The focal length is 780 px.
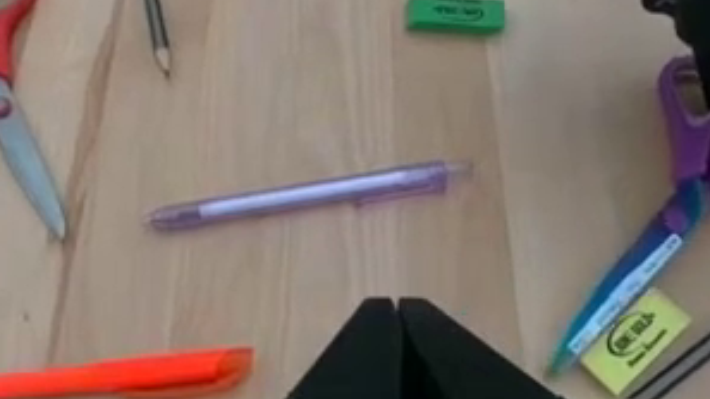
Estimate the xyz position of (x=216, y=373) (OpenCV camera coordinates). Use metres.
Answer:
(-0.053, 0.066, 0.292)

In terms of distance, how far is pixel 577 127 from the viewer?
362 mm

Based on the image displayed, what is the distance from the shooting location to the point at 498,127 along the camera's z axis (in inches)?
14.24

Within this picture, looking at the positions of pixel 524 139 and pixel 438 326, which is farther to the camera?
pixel 524 139

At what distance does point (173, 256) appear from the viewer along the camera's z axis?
0.327m

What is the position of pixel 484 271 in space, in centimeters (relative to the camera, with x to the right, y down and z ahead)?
(5.3, 3.0, 32.5)

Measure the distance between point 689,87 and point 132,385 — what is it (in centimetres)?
28.0

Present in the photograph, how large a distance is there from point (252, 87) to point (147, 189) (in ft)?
0.238

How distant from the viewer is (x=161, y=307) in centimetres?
31.5

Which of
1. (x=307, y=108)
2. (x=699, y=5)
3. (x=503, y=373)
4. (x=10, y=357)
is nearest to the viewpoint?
(x=503, y=373)

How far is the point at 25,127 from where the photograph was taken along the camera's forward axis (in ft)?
1.166

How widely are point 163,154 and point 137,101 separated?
0.113 ft

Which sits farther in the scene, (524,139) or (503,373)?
(524,139)

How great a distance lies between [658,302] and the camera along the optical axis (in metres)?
0.315

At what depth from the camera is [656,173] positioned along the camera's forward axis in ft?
1.147

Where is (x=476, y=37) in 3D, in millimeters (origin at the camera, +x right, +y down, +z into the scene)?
(60, -81, 389)

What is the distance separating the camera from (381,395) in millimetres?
75

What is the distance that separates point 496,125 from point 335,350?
0.943 ft

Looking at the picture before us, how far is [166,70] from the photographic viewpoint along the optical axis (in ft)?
1.231

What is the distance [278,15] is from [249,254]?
13.7 centimetres

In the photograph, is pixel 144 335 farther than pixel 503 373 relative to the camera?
Yes

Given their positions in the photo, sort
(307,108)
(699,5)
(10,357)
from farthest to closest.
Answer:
1. (307,108)
2. (10,357)
3. (699,5)

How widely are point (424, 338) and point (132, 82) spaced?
314mm
